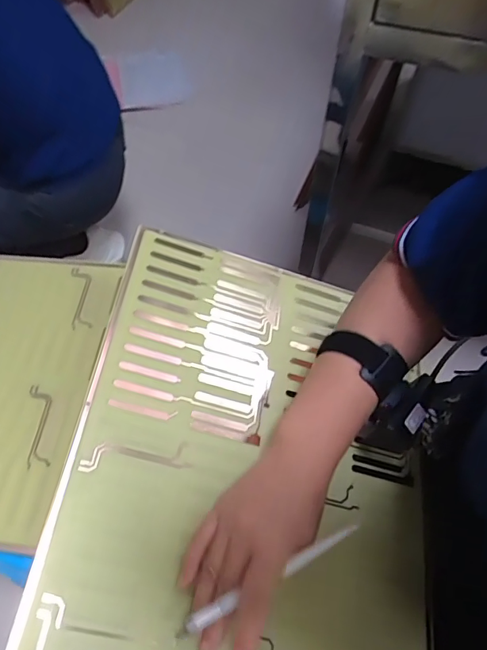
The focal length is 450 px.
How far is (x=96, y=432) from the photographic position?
34.9 centimetres

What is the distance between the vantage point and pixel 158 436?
37.0cm

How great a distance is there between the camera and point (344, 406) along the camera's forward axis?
0.357m

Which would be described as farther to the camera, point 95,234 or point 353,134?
point 353,134

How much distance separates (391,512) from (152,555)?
22.7 centimetres

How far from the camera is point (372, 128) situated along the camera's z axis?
1420mm

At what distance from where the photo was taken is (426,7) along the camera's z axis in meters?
0.518

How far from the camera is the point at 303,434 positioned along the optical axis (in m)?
0.348

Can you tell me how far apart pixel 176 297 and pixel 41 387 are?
0.541ft

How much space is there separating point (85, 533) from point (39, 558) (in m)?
0.035

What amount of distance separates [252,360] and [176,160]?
134.4cm

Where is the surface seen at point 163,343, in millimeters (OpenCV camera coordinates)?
(-75, 19, 417)

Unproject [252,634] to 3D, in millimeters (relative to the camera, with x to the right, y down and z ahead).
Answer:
(6, 199, 264)

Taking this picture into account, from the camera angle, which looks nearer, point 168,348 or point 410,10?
point 168,348

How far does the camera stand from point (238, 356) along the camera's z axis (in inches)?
17.39

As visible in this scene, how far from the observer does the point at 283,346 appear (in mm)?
467

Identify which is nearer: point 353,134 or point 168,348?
point 168,348

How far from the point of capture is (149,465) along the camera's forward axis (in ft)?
1.159

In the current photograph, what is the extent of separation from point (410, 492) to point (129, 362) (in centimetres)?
29.2

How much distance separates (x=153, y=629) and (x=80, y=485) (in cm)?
11.8

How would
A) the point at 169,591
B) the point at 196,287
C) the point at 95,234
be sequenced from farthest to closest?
1. the point at 95,234
2. the point at 196,287
3. the point at 169,591

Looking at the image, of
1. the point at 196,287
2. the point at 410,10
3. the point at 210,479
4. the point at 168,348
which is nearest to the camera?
the point at 210,479

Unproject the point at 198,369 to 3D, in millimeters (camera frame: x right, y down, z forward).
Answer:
(-43, 43, 418)
